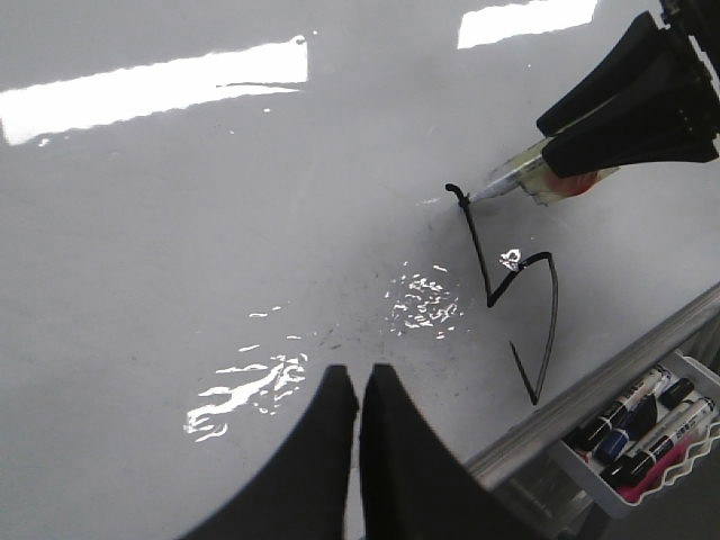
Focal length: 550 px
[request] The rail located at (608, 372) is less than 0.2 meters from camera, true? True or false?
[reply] False.
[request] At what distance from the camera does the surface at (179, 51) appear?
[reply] Approx. 0.261 meters.
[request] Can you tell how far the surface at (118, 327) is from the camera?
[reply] Approx. 0.225 meters.
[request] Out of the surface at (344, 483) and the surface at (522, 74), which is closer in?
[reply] The surface at (344, 483).
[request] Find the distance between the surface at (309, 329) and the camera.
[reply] Approx. 0.265 meters.
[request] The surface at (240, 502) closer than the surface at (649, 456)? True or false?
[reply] True.
